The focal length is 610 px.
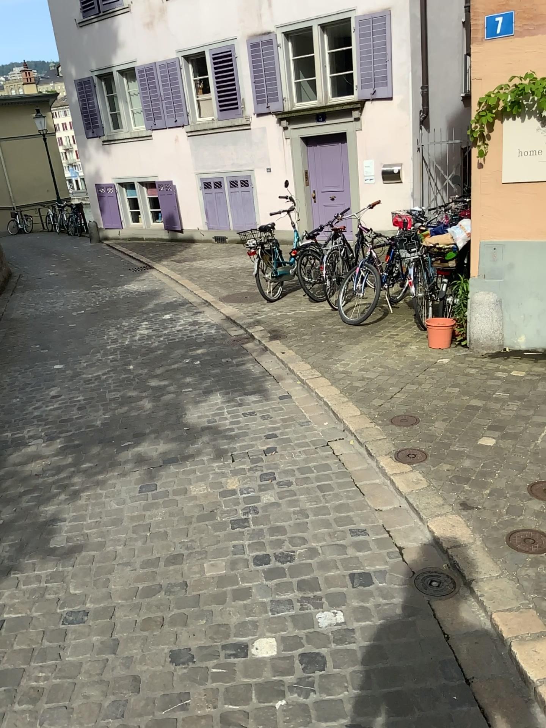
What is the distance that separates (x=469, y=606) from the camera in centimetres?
226

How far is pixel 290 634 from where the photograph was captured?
2193 millimetres

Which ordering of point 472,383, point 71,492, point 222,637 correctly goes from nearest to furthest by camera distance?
point 222,637, point 71,492, point 472,383

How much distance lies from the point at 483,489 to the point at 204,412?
2126 millimetres

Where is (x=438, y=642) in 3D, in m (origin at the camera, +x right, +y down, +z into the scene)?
(0.57, 0.99, 2.09)

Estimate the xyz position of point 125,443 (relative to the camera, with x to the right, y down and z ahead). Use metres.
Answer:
(-0.96, 0.57, 3.98)

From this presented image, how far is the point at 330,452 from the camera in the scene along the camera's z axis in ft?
11.9

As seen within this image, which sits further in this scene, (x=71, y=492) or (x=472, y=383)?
(x=472, y=383)

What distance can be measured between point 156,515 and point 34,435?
1.61 meters

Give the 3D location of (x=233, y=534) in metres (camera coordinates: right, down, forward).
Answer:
(-0.18, 0.84, 2.85)

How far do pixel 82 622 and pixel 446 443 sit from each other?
6.98 feet

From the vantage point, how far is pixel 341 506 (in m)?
3.03

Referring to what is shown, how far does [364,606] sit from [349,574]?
0.65 feet

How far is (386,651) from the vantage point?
2.08 metres

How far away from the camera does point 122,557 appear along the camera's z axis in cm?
274

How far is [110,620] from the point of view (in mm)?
2346

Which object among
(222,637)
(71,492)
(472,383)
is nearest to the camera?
(222,637)

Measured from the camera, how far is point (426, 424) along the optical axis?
3760mm

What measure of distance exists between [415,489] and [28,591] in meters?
1.84

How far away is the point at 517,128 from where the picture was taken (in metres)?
4.49

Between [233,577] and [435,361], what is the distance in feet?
9.40
